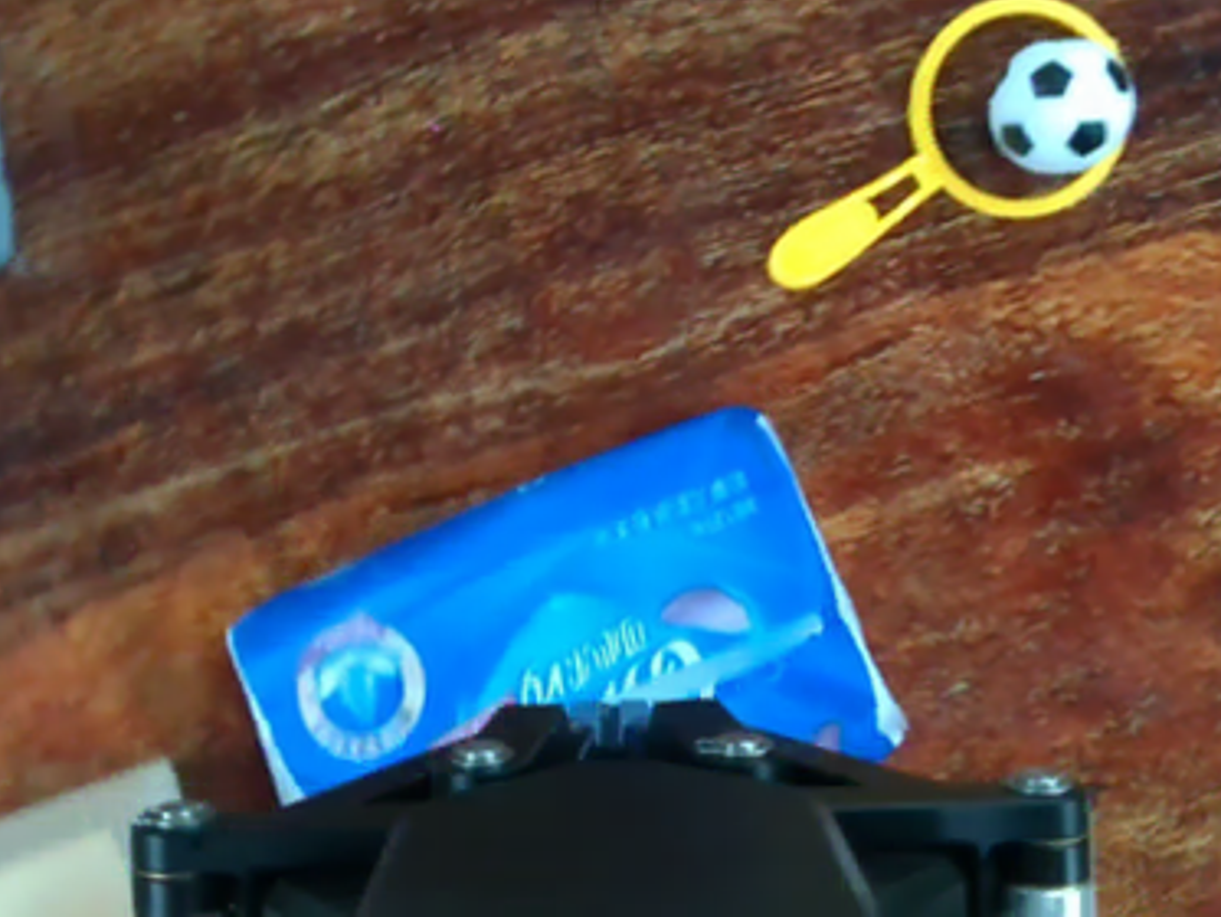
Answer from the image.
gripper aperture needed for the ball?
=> 3.5 centimeters
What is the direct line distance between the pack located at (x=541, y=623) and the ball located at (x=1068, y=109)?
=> 18.6 centimeters
